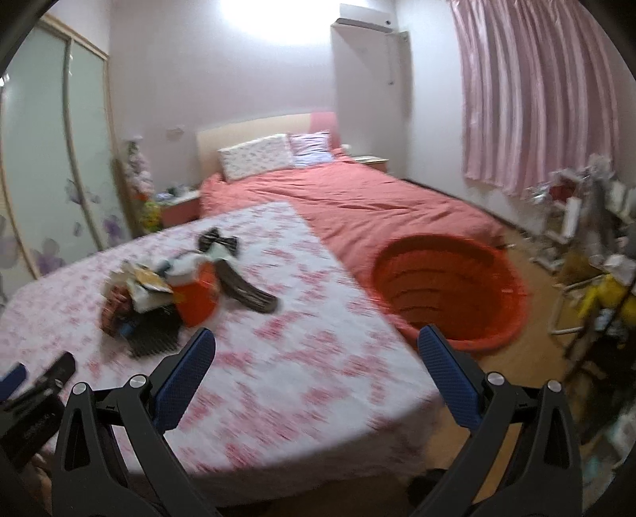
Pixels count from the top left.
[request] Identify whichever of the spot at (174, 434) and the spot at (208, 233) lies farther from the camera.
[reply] the spot at (208, 233)
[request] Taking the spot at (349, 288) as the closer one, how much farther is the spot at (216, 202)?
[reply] 125.0 cm
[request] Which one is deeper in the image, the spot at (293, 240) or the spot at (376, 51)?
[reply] the spot at (376, 51)
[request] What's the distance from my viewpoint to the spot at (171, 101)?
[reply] 168.5 cm
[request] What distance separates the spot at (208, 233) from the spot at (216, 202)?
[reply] 133.1 cm
